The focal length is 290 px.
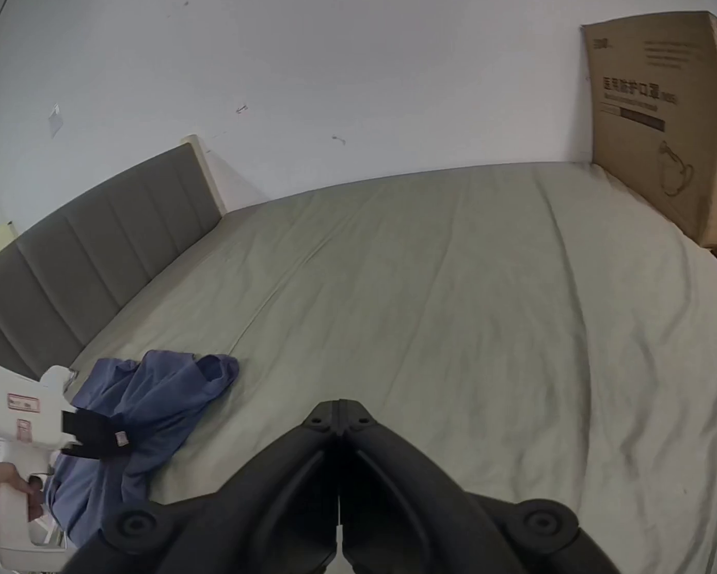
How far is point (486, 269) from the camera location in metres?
0.440

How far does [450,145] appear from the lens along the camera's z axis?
894 millimetres

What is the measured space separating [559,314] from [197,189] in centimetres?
119.6

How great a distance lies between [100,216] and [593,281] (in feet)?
3.733

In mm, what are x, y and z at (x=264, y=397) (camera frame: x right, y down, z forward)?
(-115, 138, 336)

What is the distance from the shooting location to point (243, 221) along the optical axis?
3.190 ft

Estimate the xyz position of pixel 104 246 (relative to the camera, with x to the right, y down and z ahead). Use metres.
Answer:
(-0.725, -0.115, 0.621)

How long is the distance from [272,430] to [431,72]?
39.94 inches

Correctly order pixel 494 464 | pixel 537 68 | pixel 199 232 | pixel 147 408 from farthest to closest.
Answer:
pixel 199 232 > pixel 537 68 > pixel 147 408 > pixel 494 464

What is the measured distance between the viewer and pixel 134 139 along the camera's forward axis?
1014 mm

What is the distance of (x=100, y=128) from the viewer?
0.974 meters

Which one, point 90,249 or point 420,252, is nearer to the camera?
point 420,252

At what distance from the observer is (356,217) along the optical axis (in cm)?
73.0

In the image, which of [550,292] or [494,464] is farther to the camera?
[550,292]

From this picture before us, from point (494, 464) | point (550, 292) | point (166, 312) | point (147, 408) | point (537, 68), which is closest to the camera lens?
point (494, 464)

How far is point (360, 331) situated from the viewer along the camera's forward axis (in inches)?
15.62

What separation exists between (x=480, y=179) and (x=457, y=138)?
8.14 inches

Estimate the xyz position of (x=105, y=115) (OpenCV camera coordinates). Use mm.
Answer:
(-1264, -875, 933)

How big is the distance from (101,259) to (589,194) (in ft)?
4.340

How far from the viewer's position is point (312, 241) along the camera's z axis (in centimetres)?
67.3

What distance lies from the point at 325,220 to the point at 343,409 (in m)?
0.702

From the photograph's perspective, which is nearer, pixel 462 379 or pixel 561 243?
pixel 462 379

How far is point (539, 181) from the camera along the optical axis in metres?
0.693
